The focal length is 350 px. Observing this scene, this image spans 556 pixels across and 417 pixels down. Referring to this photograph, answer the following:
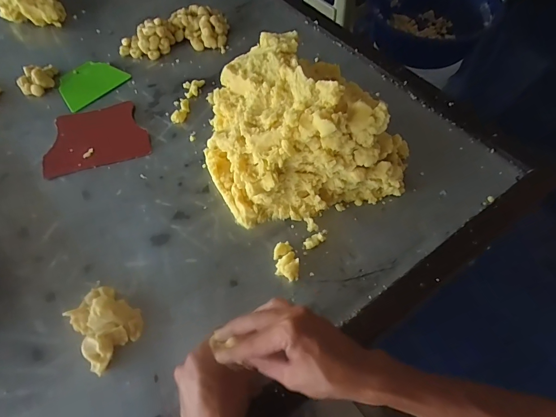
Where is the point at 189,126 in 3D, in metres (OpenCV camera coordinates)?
(-0.154, -0.143, 0.620)

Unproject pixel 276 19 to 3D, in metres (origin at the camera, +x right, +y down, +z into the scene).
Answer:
(-0.002, -0.407, 0.763)

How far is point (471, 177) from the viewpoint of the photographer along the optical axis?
21.12 inches

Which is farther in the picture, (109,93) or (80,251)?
(109,93)

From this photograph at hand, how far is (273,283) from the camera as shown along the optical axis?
46.9 centimetres

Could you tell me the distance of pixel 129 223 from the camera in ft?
1.710

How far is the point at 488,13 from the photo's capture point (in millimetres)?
1182

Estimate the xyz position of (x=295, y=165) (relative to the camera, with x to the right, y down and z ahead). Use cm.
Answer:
(2.3, -5.7, 46.9)

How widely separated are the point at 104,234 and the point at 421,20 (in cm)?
134.8

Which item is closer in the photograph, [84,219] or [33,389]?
[33,389]

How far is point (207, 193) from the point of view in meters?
0.548

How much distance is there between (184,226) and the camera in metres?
0.516

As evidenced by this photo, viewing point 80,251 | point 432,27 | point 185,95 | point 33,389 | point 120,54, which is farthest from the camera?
point 432,27

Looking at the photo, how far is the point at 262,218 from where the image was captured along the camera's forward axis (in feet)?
1.706

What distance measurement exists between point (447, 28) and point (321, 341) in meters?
1.354

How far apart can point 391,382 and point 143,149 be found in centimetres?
50.2

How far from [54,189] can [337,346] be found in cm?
49.5

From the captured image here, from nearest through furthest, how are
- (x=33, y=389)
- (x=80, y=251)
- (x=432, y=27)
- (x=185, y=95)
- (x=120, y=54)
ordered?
(x=33, y=389) → (x=80, y=251) → (x=185, y=95) → (x=120, y=54) → (x=432, y=27)

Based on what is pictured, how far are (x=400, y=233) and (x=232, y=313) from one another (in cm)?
25.5

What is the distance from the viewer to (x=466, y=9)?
1.193 meters

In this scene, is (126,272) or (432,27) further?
(432,27)

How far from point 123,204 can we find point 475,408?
1.644 feet

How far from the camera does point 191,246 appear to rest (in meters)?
0.497
